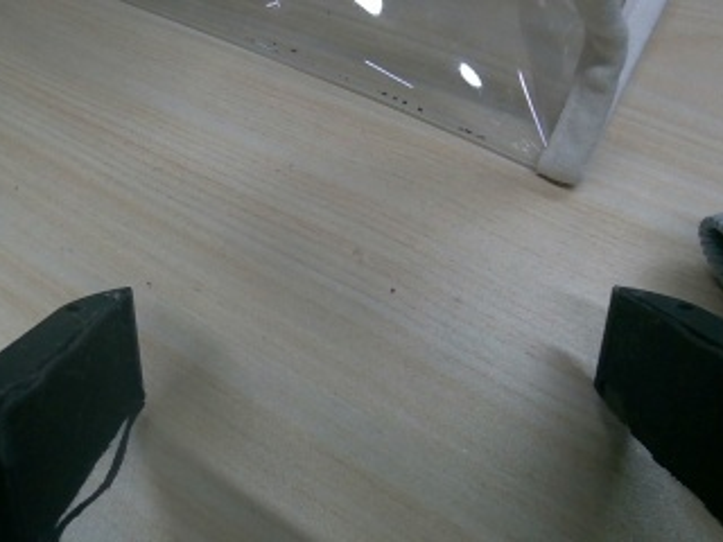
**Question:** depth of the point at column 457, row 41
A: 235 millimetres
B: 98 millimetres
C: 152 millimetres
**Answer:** C

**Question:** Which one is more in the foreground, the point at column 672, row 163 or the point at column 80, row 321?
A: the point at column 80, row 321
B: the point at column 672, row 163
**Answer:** A

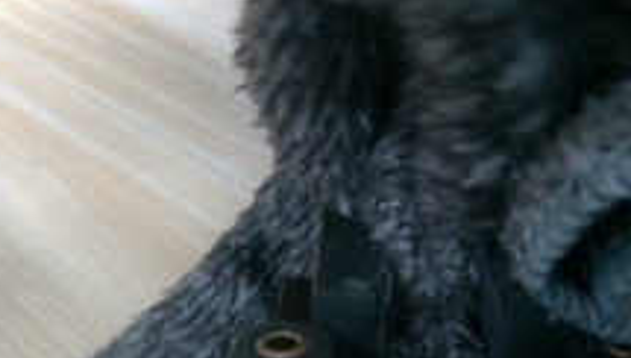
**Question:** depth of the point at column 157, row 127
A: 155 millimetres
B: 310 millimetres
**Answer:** A

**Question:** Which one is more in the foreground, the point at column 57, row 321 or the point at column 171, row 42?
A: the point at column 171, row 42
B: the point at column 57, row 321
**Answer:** B

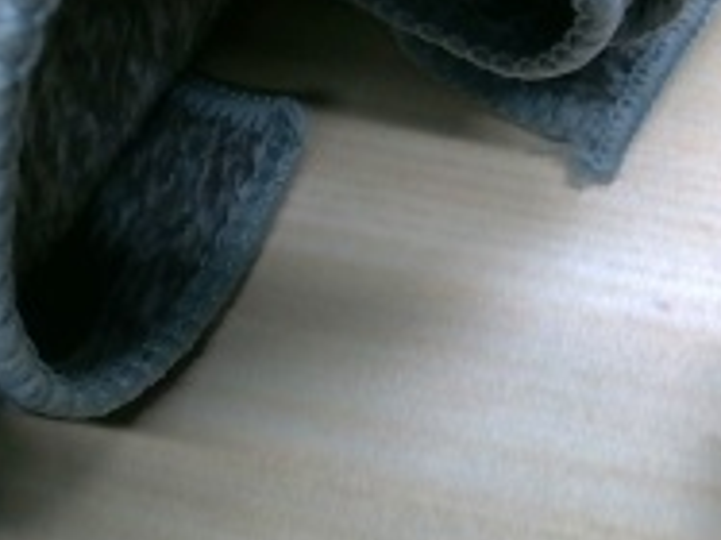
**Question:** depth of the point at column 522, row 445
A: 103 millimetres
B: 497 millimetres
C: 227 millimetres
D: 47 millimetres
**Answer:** A

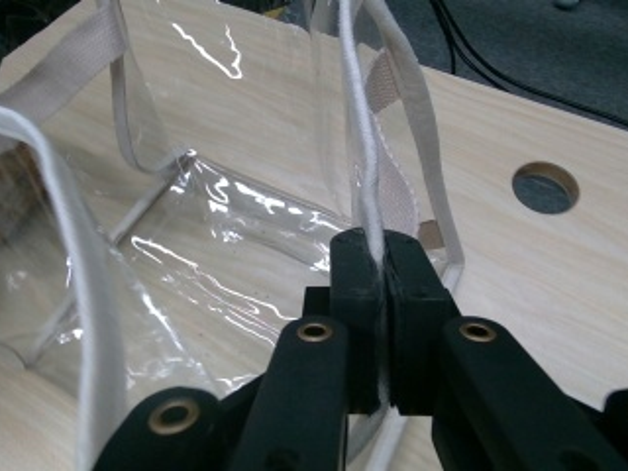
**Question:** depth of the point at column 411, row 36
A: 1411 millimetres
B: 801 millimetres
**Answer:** A

